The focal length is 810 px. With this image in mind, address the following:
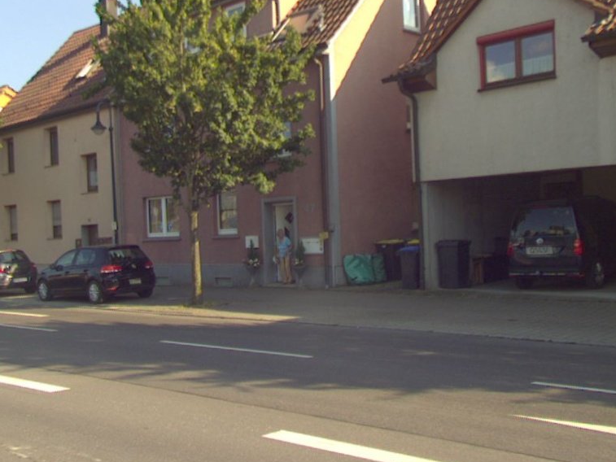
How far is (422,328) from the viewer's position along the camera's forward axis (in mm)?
13850

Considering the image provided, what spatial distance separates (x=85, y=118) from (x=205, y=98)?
10.9 metres

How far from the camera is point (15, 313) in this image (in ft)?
64.1

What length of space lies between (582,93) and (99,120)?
16421 millimetres

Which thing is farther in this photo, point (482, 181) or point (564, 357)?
point (482, 181)

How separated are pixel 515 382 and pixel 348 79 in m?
13.7

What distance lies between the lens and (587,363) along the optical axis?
9.89 m

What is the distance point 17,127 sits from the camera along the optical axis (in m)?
30.1

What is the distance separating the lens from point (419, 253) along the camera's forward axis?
61.2 ft

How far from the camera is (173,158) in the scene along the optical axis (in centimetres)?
1877

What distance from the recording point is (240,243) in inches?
892

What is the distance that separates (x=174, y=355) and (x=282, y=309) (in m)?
6.88

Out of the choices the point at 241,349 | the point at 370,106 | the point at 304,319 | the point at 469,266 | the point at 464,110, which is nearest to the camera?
the point at 241,349

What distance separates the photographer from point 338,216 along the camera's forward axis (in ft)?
67.2

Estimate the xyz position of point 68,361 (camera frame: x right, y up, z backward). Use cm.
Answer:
(-318, -168, -1050)

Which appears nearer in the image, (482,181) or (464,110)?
(464,110)

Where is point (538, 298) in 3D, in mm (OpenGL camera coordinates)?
(4476, -1278, -16398)

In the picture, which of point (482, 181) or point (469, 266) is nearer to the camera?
point (469, 266)

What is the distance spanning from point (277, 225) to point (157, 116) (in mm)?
5205

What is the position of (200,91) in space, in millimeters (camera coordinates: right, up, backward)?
(-2417, 3010, -17940)

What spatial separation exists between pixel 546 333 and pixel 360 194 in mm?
9143

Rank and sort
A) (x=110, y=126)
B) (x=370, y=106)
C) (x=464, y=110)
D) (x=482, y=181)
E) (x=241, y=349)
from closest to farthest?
(x=241, y=349)
(x=464, y=110)
(x=482, y=181)
(x=370, y=106)
(x=110, y=126)

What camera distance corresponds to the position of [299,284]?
68.2 feet
